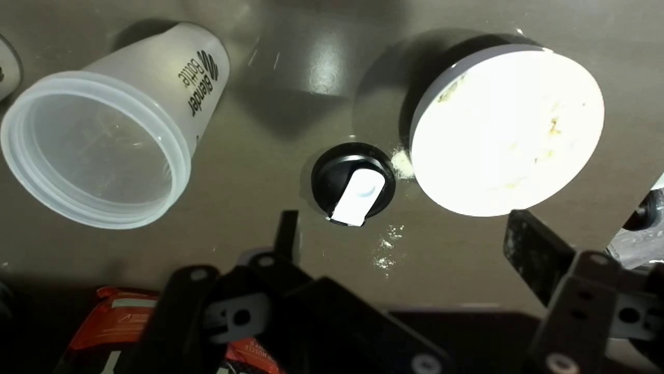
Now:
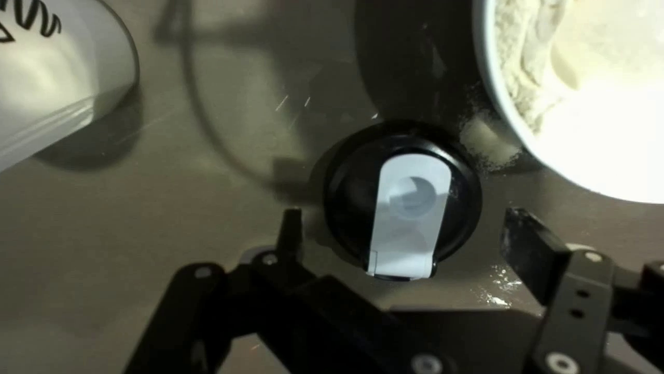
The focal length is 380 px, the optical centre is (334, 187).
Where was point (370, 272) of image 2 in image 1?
[328, 218]
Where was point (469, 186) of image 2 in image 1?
[390, 185]
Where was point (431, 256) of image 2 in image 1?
[364, 216]
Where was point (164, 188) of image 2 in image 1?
[215, 147]
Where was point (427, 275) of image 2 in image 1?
[359, 226]
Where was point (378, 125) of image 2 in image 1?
[352, 143]
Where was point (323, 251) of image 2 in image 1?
[301, 201]
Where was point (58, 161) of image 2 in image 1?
hidden
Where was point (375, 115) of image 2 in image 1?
[352, 136]
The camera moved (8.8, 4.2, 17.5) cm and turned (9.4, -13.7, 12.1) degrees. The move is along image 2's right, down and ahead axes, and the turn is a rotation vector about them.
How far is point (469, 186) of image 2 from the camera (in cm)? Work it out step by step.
Match in image 1: (390, 185)
Lens distortion: small
With the camera's turn undone = (390, 185) rotated by (-9.4, 13.7, -12.1) degrees = (494, 227)
Parallax in y = 227 - 186 = 41 px
Pixels from centre = 227 - 187 = 40 px
Depth = (focal length * move down - pixels from centre * move ahead) / parallax = (380 * 4.2 - 40 * 17.5) / 41 = (1596 - 700) / 41 = 896 / 41 = 21.9 cm
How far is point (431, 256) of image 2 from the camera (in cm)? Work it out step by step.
Match in image 1: (364, 216)
Lens distortion: small
With the camera's turn undone = (364, 216) rotated by (-9.4, 13.7, -12.1) degrees = (474, 265)
Parallax in x = 474 - 431 = 43 px
Pixels from centre = 474 - 334 = 140 px
Depth = (focal length * move right - pixels from centre * move ahead) / parallax = (380 * 8.8 - 140 * 17.5) / 43 = (3344 - 2450) / 43 = 894 / 43 = 20.8 cm
